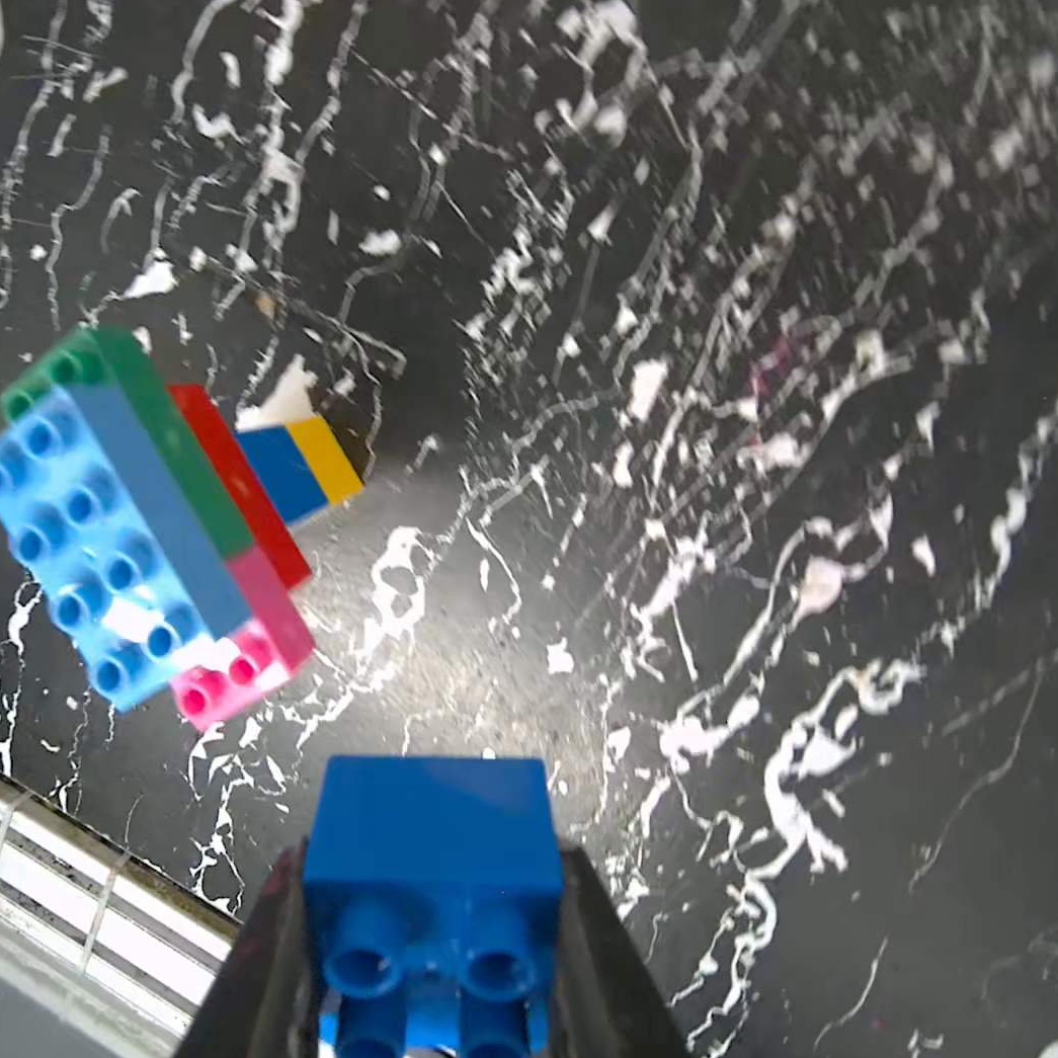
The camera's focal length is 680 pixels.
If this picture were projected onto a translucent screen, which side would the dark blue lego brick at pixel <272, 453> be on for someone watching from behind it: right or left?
Right.
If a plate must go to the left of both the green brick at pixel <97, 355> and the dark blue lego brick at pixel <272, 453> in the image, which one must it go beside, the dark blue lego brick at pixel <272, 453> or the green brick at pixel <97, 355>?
The green brick.
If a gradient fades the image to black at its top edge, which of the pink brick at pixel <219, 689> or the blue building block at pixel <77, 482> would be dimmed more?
The blue building block.
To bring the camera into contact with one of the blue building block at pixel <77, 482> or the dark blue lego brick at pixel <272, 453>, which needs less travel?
The blue building block.
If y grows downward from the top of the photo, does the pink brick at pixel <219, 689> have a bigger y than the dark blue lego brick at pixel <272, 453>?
Yes.
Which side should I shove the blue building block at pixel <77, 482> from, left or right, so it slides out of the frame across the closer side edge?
Right.
